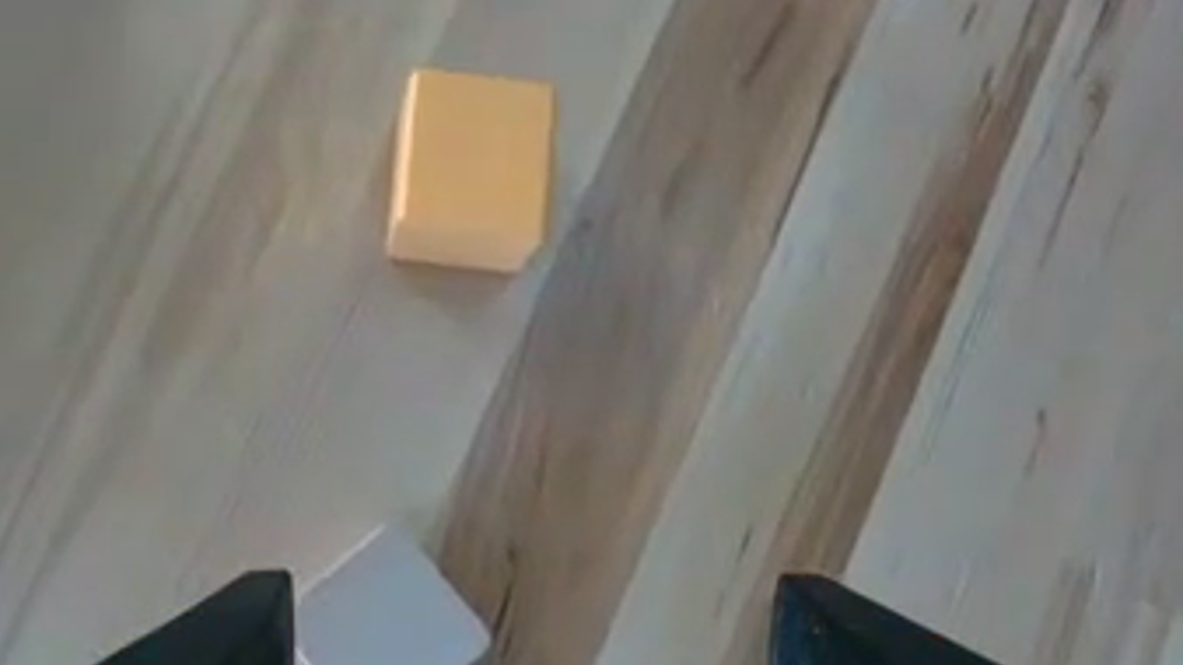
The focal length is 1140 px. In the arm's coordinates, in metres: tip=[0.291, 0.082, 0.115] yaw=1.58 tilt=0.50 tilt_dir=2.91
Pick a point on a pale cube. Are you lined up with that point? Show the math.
Pale cube: pixel (386, 635)
Spot straight below the gripper: (438, 611)
Error right in the picture ≈ -0.009 m
Error up in the picture ≈ -0.005 m
Picture right, in the arm's axes = (cos(yaw), sin(yaw)) = (cos(1.58), sin(1.58)) = (-0.009, 1.000)
Picture up, in the arm's axes = (-sin(yaw), cos(yaw)) = (-1.000, -0.009)
Move = error right · picture right + error up · picture up = -0.009 · (-0.009, 1.000) + (-0.005) · (-1.000, -0.009) = (0.005, -0.009) m
Target = tip + move = (0.291, 0.082) + (0.005, -0.009) = (0.296, 0.073) m
Length of the move = √(0.005² + (-0.009)²) = 0.010 m
Lined up (within 0.02 m)? 0.010 < 0.02, so yes
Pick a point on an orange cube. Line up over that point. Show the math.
Orange cube: pixel (470, 166)
Spot straight below the gripper: (438, 611)
Error right in the picture ≈ 0.006 m
Error up in the picture ≈ 0.083 m
Picture right, in the arm's axes = (cos(yaw), sin(yaw)) = (cos(1.58), sin(1.58)) = (-0.009, 1.000)
Picture up, in the arm's axes = (-sin(yaw), cos(yaw)) = (-1.000, -0.009)
Move = error right · picture right + error up · picture up = 0.006 · (-0.009, 1.000) + 0.083 · (-1.000, -0.009) = (-0.083, 0.005) m
Target = tip + move = (0.291, 0.082) + (-0.083, 0.005) = (0.208, 0.087) m
Length of the move = √((-0.083)² + 0.005²) = 0.083 m
Lined up before the move (within 0.02 m)? 0.083 ≥ 0.02, so no
